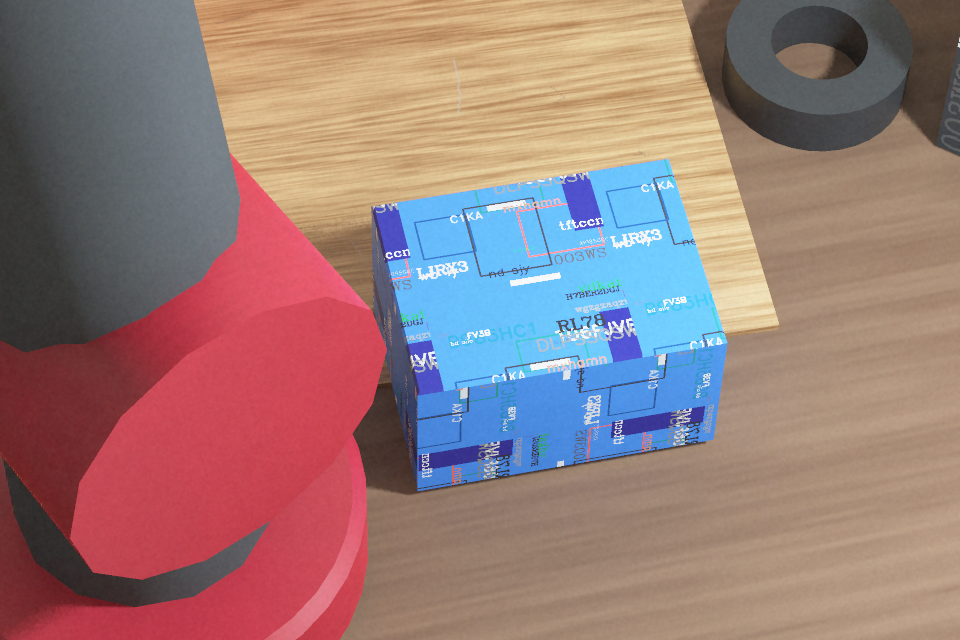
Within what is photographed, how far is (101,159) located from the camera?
680mm

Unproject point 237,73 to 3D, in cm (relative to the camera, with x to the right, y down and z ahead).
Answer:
(-8.1, -8.2, 100.7)

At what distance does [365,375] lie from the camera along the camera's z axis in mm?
792

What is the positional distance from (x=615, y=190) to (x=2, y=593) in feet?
0.719

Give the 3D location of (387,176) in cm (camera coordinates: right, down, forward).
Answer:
(-3.0, -4.7, 98.3)

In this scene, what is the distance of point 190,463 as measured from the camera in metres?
0.766

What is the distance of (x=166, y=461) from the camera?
757mm

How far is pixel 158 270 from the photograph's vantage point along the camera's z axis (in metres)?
0.726

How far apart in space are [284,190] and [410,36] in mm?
77

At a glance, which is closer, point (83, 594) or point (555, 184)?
point (83, 594)

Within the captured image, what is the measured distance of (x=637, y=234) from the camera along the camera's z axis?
90.4 centimetres

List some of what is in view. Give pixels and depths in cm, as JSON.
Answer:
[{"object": "box", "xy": [546, 323], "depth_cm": 88.5}]

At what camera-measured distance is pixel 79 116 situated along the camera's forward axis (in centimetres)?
66.5

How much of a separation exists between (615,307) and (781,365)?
0.264 feet

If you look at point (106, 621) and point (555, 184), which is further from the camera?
point (555, 184)

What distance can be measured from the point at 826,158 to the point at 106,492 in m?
0.334

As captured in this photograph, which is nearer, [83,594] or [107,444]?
[107,444]

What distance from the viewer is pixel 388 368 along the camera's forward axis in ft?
3.076
